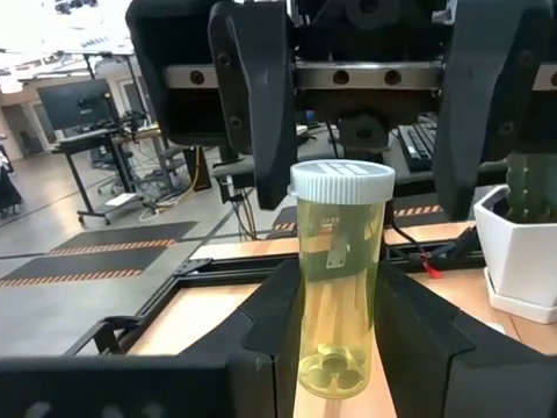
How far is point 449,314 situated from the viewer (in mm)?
70

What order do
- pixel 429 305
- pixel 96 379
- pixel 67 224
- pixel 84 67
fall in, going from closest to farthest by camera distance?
pixel 96 379 → pixel 429 305 → pixel 67 224 → pixel 84 67

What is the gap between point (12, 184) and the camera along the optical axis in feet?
15.149

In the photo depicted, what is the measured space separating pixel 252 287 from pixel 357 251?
605mm

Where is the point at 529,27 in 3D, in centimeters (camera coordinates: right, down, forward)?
(7.7, -5.6, 11.0)

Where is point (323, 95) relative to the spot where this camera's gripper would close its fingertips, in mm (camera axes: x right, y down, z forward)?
(2, -67, 48)

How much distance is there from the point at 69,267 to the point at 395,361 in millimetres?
3529

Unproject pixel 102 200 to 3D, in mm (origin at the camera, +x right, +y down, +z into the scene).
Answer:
(-2025, -100, 4471)

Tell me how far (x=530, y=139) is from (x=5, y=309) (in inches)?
130.21

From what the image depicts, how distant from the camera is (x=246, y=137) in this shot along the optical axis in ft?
0.509

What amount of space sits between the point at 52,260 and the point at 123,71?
2542 mm

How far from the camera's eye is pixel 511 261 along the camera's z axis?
434 millimetres

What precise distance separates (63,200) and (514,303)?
18.790 feet

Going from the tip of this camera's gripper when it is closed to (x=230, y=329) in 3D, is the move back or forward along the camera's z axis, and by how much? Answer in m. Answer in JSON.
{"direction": "back", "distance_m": 0.041}

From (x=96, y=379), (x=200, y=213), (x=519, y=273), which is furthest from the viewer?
(x=200, y=213)

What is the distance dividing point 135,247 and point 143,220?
2.393 feet

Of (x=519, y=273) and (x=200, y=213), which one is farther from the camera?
(x=200, y=213)

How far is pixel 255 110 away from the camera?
10.9 cm

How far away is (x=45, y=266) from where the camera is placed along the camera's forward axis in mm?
3269

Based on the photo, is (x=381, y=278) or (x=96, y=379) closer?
(x=96, y=379)

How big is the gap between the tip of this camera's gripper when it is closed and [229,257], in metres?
0.685

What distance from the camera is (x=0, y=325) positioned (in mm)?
2493

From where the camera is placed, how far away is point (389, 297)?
0.273 feet

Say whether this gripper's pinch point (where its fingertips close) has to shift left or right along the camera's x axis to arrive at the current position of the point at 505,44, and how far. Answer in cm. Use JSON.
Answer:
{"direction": "right", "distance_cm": 5.1}

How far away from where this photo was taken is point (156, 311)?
2.152 ft

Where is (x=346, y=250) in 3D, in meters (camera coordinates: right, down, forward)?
(0.016, 0.010, 0.089)

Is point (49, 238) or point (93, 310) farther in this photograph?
point (49, 238)
